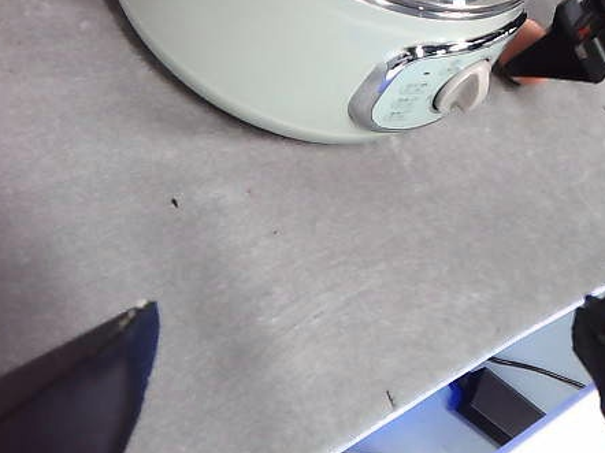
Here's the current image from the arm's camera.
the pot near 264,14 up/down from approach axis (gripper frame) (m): up: 0.049
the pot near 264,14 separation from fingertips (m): 0.197
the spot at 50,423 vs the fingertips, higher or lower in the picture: lower
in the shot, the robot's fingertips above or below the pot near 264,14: below
